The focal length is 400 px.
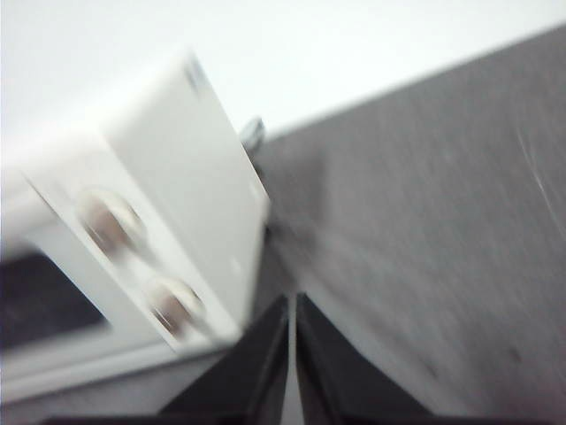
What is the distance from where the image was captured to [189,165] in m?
0.309

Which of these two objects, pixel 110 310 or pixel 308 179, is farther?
pixel 308 179

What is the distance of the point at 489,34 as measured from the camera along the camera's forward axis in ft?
2.035

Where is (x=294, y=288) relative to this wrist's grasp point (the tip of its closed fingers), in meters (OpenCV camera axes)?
(0.003, 0.043, 0.253)

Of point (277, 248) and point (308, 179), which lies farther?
point (308, 179)

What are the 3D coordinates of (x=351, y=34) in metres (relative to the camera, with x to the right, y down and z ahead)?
(0.097, -0.278, 0.632)

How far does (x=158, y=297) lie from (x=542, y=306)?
0.260 meters

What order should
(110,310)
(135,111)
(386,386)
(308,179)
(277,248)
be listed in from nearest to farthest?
(386,386) → (135,111) → (110,310) → (277,248) → (308,179)

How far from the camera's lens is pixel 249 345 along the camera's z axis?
0.290 ft

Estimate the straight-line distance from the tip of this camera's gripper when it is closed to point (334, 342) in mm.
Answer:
35

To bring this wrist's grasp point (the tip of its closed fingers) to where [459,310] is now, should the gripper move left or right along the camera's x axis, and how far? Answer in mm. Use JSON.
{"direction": "right", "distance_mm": 120}

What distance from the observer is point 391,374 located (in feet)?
0.880

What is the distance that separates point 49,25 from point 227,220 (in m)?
0.559

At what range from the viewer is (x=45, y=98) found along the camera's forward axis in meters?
0.729

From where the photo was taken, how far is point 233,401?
6.9cm

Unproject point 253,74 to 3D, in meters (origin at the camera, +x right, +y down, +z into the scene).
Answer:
(-0.062, -0.232, 0.678)

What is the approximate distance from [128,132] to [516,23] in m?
0.621

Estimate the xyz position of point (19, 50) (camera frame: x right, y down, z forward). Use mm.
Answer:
(-465, -275, 683)

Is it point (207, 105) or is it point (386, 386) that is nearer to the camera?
point (386, 386)

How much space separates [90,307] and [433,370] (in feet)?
0.836

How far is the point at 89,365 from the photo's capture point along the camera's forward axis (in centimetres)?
35.6

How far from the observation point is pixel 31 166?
243 millimetres

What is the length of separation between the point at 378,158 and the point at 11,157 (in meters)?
0.391

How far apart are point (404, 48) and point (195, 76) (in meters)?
0.399

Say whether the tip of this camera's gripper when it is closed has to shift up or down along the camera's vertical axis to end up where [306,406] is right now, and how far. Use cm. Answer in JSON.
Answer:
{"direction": "down", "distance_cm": 2.0}

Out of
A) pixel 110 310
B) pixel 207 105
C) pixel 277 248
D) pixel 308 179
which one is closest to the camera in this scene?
pixel 110 310

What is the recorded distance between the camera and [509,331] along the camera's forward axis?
0.259 m
